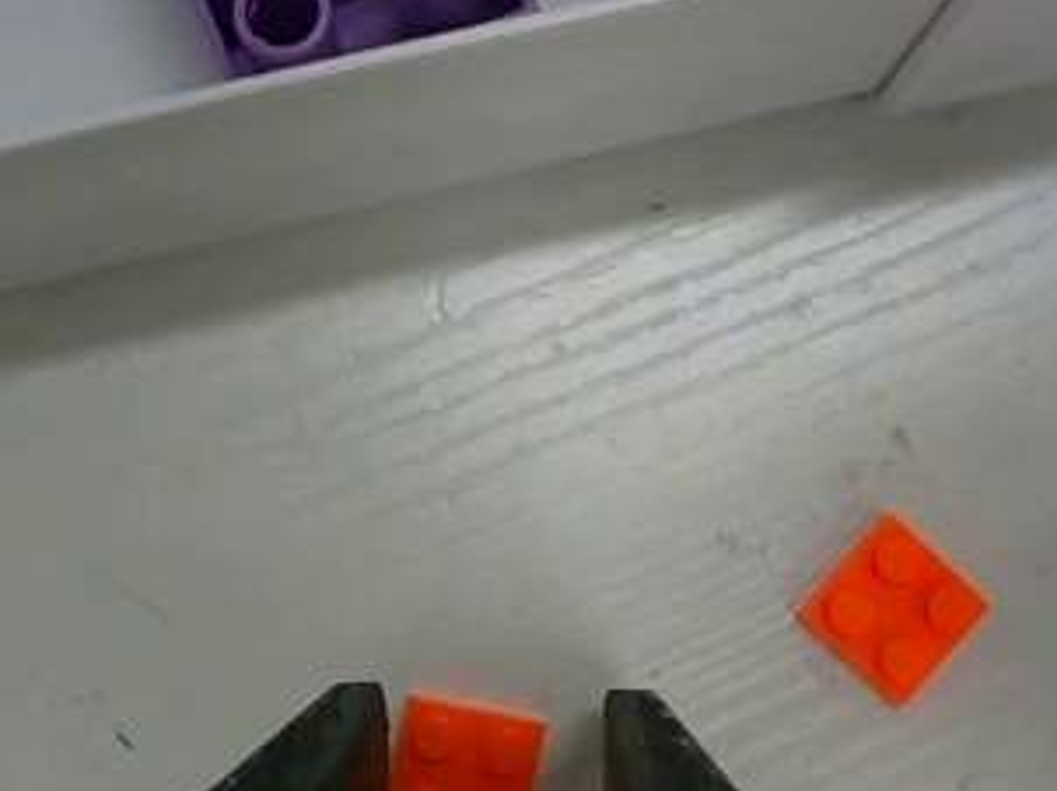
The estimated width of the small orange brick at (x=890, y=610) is 1.6 centimeters.
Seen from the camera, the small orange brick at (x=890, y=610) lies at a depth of 15.6 centimeters.
